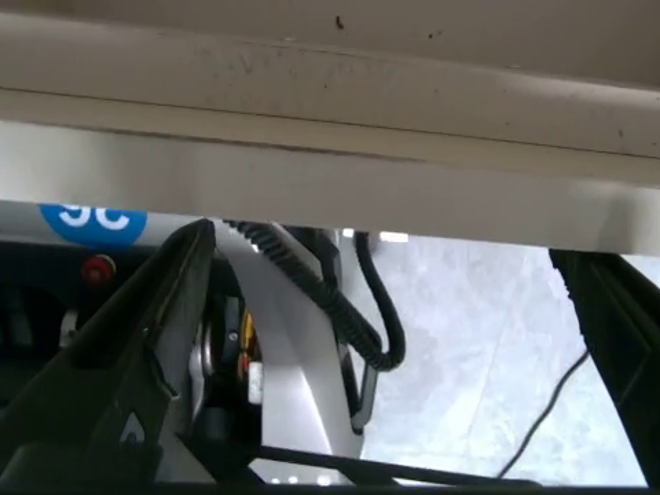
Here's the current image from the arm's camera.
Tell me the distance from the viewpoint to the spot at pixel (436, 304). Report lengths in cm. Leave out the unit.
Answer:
70.5
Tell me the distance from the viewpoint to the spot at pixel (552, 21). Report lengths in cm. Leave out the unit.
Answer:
23.5
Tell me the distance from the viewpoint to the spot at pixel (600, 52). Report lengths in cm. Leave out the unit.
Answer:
23.7
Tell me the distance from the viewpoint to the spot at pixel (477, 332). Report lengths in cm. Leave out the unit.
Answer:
71.9
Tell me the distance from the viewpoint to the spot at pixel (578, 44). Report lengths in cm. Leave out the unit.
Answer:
23.8
